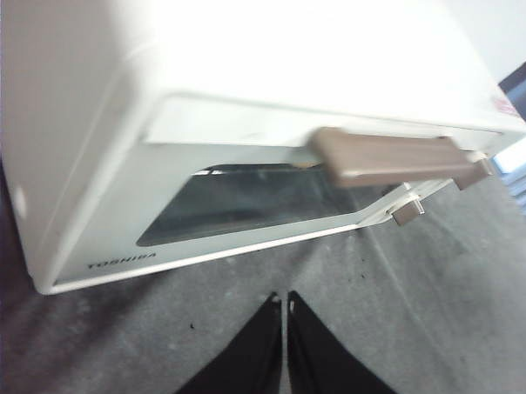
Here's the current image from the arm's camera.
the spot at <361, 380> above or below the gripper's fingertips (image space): below
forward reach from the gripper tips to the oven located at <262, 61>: 4 cm
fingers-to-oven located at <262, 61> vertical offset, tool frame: up 7 cm
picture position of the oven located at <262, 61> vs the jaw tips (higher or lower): higher
